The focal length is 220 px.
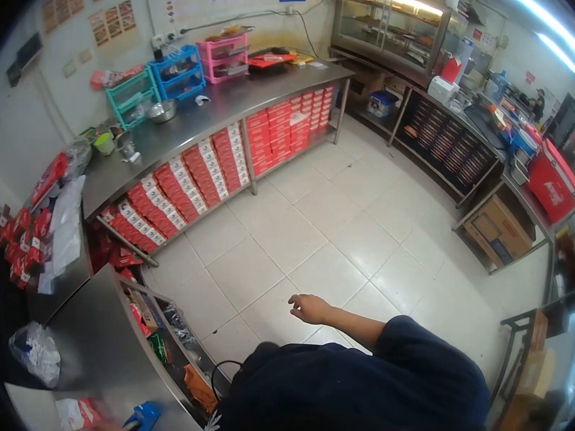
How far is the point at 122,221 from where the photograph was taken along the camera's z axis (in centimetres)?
97.2

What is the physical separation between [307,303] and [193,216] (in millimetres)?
1161

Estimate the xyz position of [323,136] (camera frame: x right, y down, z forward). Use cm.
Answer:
(33.1, -73.6, 196.4)

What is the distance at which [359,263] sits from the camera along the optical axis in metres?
1.474

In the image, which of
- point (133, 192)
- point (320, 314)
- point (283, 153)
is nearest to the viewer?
point (320, 314)

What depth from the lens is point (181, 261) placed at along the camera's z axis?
1420 millimetres

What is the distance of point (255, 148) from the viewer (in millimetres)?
1407

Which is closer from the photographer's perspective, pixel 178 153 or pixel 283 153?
pixel 178 153

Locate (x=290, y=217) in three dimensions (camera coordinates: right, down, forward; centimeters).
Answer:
(1.9, 1.5, 163.6)

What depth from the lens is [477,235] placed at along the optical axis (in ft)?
4.320

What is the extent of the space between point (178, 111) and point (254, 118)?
463mm

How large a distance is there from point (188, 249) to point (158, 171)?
673 millimetres

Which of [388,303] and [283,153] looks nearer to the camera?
[388,303]

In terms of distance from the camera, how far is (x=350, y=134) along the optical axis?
214.9cm

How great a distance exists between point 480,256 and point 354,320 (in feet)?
5.993

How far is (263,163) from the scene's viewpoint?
1567 millimetres

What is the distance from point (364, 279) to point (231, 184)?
112.3 cm

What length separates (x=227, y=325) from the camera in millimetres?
1240

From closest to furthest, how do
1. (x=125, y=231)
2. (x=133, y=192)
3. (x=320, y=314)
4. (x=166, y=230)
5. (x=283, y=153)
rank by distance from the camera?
(x=320, y=314) → (x=133, y=192) → (x=125, y=231) → (x=166, y=230) → (x=283, y=153)

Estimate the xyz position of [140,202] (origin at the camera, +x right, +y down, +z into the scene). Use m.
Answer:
(-0.786, -0.075, 0.995)

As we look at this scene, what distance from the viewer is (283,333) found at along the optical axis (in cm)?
139.2

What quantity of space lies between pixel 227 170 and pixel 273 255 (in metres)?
0.631

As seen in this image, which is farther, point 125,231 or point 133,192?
point 125,231
